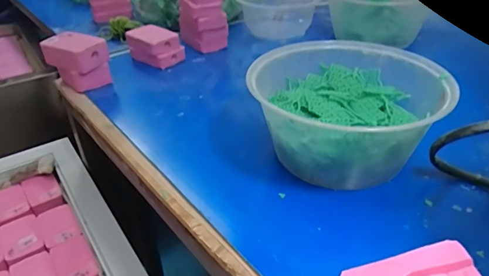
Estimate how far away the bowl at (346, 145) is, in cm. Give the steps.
Edge pixels: (247, 88), (459, 88)
Real span: about 19.4 cm
Apparent span = 459 - 247 = 212 px
Focal length: about 400 px
Distance = focal length * real span / apparent span = 400 * 19.4 / 212 = 36.6 cm
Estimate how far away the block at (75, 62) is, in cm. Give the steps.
Edge pixels: (43, 56), (109, 56)
Real span: about 8.2 cm
Apparent span = 109 - 43 = 66 px
Distance = focal length * real span / apparent span = 400 * 8.2 / 66 = 49.7 cm
